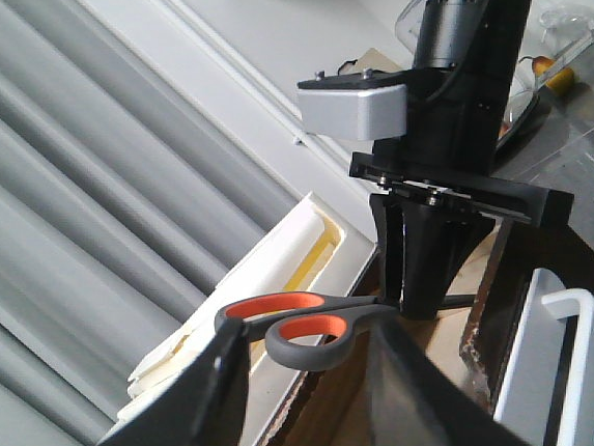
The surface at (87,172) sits 89.4 centimeters from the camera.
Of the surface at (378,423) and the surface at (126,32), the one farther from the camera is the surface at (126,32).
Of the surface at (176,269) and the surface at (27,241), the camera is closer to the surface at (27,241).
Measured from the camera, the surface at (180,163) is 98.2 centimeters away.
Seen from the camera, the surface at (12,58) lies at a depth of 93.5 centimeters.
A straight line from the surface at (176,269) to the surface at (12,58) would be 48.3 centimeters long.
